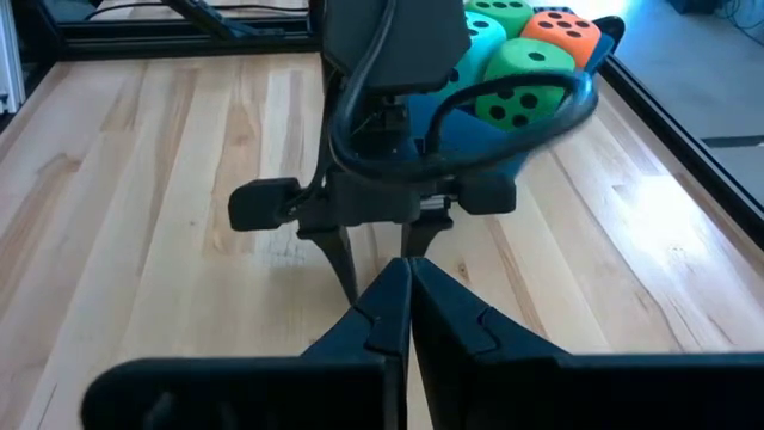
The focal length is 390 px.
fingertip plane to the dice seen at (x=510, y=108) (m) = 0.318
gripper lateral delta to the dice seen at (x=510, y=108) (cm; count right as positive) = 12.4
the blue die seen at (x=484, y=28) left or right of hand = right
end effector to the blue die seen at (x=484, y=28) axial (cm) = 37.1
